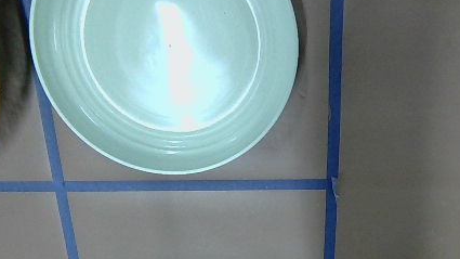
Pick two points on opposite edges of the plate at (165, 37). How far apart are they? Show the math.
Physical size ≈ 19.4 cm
Edge pixels: (30, 37), (297, 37)
Apparent size = 297 - 30 = 267 px
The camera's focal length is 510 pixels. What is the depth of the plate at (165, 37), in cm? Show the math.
Distance from the camera = focal length * physical size / apparent size = 510 * 19.4 / 267 = 37.1 cm
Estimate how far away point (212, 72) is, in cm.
39.5
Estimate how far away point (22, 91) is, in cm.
40.9
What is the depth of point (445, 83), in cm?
39.9
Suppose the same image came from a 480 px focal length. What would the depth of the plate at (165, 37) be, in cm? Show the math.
Distance from the camera = focal length * physical size / apparent size = 480 * 19.4 / 267 = 34.9 cm
